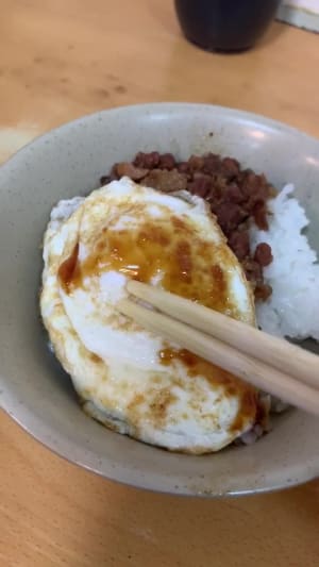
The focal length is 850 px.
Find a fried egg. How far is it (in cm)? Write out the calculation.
Location: (121, 346)
Edges: (100, 188), (191, 452)
Apparent size = √((191 - 100)² + (452 - 188)²) = 279 px
True size ≈ 9.3 cm
Depth = focal length × true size / apparent size = 850 × 9.3 / 279 = 28.3 cm
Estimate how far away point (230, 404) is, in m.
0.269
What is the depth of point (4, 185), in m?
0.303
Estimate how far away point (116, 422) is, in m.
0.272
